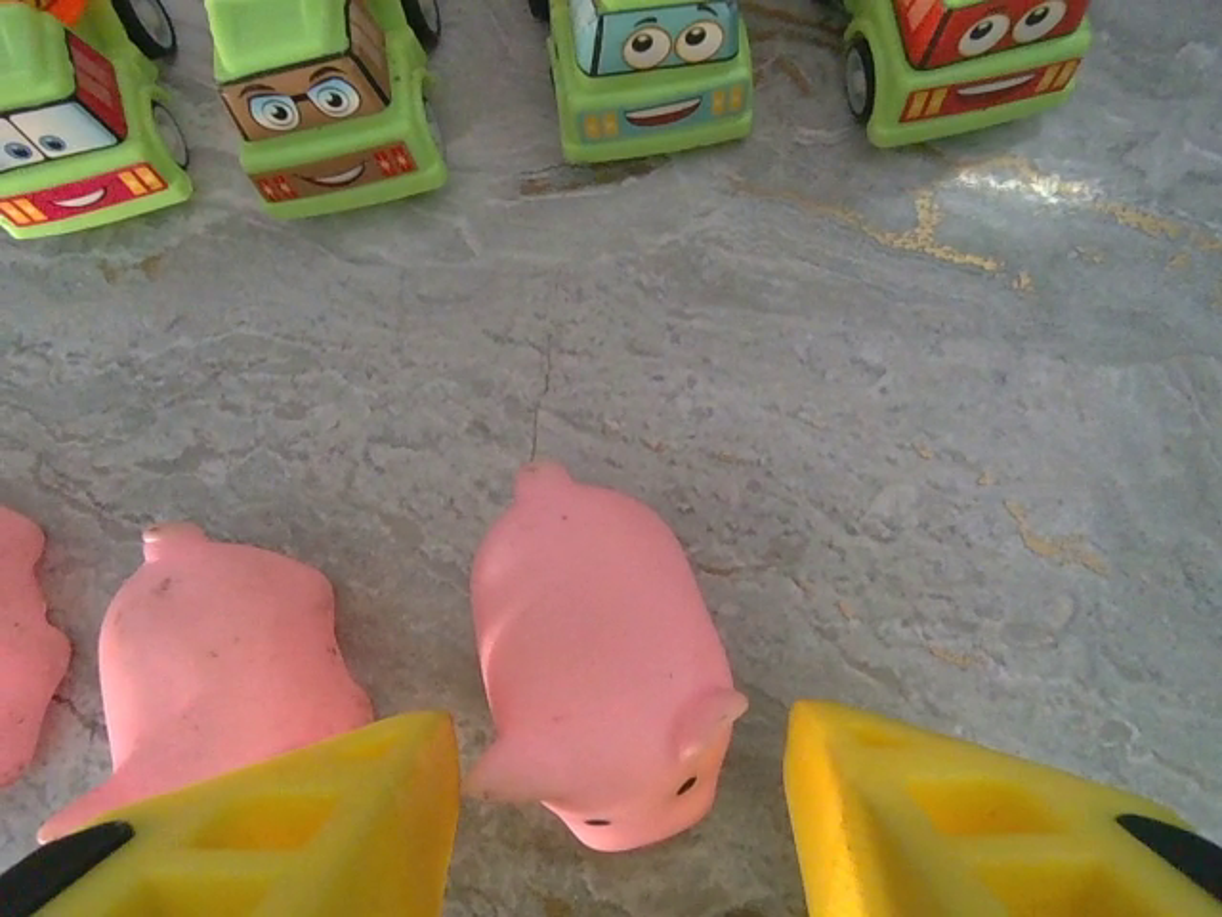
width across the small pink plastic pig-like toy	1.3 inches.
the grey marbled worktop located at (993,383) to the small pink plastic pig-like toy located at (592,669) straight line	2.9 inches.
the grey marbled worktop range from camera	4.3 inches.
